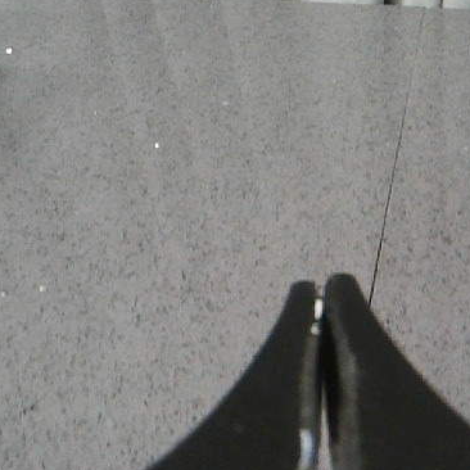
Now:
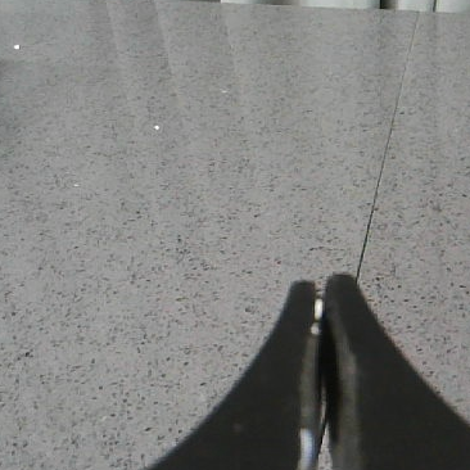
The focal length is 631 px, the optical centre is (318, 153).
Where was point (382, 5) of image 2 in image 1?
[386, 0]
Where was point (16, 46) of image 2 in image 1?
[8, 50]
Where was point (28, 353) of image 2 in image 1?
[34, 408]
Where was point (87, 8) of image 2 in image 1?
[81, 4]
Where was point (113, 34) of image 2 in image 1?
[109, 35]
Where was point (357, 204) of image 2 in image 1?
[365, 235]
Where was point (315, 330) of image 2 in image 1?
on the gripper
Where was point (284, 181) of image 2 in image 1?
[289, 208]
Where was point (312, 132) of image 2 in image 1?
[317, 151]
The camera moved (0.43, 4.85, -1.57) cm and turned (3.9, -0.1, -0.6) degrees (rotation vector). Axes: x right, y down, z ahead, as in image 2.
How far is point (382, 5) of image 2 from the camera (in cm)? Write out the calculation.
Match in image 1: (386, 0)
Lens distortion: small
Without the rotation = (386, 0) rotated by (-3.9, 0.1, 0.6) degrees = (388, 45)
Parallax in y = 45 - 5 = 40 px
Pixels from centre = 45 - 153 = -108 px
Depth = (focal length × move down - pixels from centre × move ahead) / parallax = (631 × 4.85 - (-108) × (-1.57)) / 40 = (3060.35 - 169.56) / 40 = 2890.79 / 40 = 72.3 cm
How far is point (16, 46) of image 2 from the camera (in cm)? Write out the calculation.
Match in image 1: (8, 50)
Lens distortion: small
Without the rotation = (8, 50) rotated by (-3.9, 0.1, 0.6) degrees = (13, 91)
Parallax in y = 91 - 46 = 45 px
Pixels from centre = 91 - 153 = -62 px
Depth = (focal length × move down - pixels from centre × move ahead) / parallax = (631 × 4.85 - (-62) × (-1.57)) / 45 = (3060.35 - 97.34) / 45 = 2963.01 / 45 = 65.8 cm
